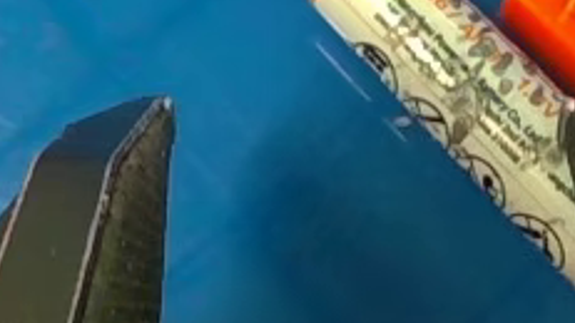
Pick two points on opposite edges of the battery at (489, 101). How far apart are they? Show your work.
True size: about 1.5 cm
Edge pixels: (443, 145), (532, 62)
Size in pixels = sqrt((532 - 443)^2 + (145 - 62)^2) = 122 px
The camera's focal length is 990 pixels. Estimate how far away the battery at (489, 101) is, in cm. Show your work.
Depth = focal length * true size / size in pixels = 990 * 1.5 / 122 = 12.2 cm
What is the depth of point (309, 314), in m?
0.122
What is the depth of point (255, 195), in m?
0.130
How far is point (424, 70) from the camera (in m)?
0.123
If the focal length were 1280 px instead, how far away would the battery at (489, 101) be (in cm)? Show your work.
Depth = focal length * true size / size in pixels = 1280 * 1.5 / 122 = 15.7 cm
